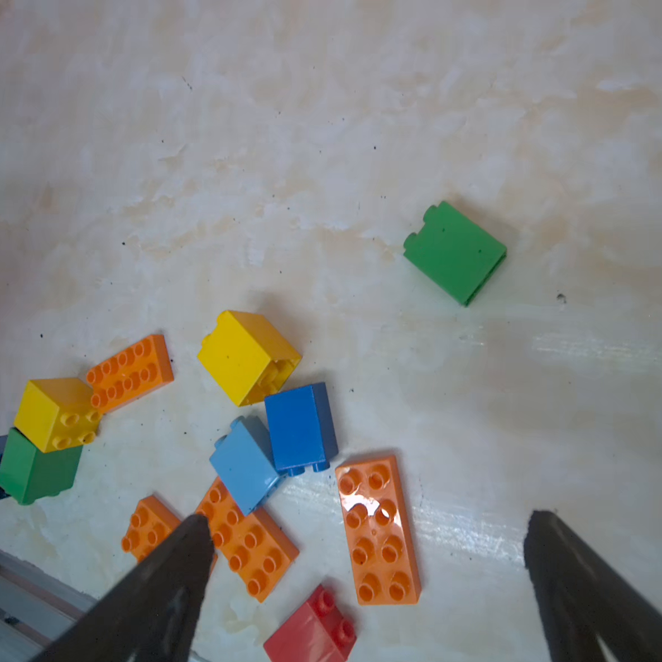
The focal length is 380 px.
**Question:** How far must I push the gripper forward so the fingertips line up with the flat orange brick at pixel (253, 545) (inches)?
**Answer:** 2.9 in

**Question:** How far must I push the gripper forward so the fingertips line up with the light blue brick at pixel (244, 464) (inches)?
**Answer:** 3.7 in

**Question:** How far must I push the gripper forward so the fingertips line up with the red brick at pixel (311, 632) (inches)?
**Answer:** 1.7 in

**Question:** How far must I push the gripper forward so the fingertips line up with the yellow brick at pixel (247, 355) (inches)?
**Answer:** 4.2 in

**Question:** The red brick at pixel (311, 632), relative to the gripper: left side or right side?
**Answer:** Left

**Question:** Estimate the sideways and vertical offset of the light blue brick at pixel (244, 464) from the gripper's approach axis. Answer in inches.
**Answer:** Left by 2.7 in and down by 2.9 in

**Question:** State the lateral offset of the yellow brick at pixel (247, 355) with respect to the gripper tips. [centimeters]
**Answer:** Left by 6.3 cm

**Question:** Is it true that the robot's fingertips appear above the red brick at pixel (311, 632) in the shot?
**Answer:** Yes

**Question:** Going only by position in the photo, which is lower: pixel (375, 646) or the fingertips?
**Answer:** Pixel (375, 646)

